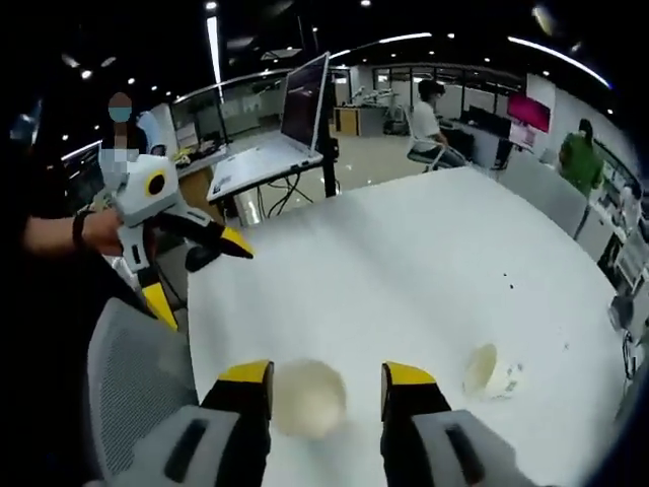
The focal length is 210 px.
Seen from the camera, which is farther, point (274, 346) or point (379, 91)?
point (379, 91)

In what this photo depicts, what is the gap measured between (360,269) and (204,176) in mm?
1611

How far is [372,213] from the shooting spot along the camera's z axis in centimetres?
52.7

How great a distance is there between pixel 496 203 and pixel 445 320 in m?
0.569

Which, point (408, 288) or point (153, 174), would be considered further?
point (408, 288)

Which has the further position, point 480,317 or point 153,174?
point 480,317

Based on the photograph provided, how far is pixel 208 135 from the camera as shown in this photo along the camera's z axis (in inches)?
160.71

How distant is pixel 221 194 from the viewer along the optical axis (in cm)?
39.3

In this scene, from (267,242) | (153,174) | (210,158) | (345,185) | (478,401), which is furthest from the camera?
(345,185)

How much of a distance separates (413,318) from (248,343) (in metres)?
0.261

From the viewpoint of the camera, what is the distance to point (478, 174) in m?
0.749

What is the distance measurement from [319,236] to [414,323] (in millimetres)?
274

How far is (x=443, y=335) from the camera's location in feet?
0.913

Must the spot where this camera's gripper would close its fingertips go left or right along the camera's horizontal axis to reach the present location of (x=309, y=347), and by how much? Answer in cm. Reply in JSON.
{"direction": "left", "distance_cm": 3.4}

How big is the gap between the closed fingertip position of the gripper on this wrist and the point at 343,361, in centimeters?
16.7

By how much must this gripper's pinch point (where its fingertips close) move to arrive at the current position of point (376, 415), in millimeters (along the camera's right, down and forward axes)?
(52, 138, 83)

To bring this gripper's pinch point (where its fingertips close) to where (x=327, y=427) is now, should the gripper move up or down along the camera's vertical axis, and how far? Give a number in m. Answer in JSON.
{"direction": "down", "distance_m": 0.078}

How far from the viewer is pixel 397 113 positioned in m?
3.954

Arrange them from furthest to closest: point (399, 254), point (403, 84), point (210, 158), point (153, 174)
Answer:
point (403, 84) > point (210, 158) > point (399, 254) > point (153, 174)

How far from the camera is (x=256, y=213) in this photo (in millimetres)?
1989

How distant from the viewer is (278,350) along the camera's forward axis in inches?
11.43

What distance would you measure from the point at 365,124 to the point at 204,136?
390.2cm

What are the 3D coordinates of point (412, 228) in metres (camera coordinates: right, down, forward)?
(0.204, -0.075, 0.471)

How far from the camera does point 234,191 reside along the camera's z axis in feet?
1.332

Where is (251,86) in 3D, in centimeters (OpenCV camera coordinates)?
(-180.9, -427.9, 372.3)

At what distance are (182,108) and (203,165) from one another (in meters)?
4.393

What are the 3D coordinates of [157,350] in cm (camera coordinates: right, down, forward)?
(-27.5, 14.7, 24.6)
